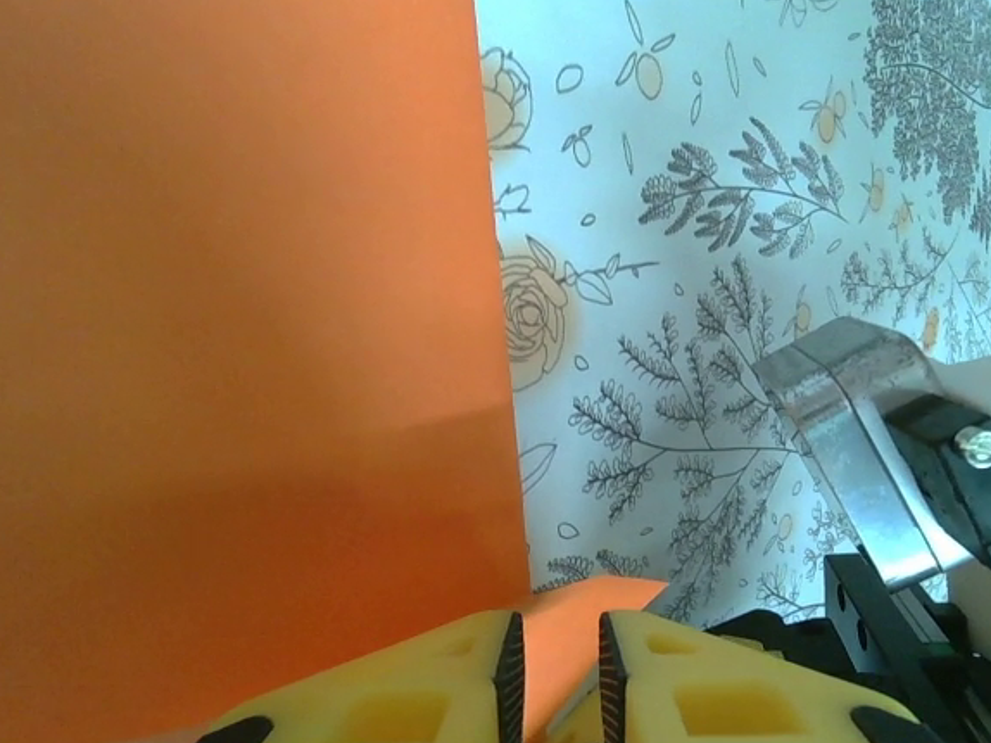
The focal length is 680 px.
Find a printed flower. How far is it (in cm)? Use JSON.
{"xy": [506, 88], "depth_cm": 12.2}
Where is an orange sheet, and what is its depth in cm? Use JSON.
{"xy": [254, 453], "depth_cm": 9.8}
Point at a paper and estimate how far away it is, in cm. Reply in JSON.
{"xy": [738, 163], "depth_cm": 17.7}
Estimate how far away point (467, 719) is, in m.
0.063
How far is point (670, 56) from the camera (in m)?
0.152
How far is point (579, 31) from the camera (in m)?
0.132
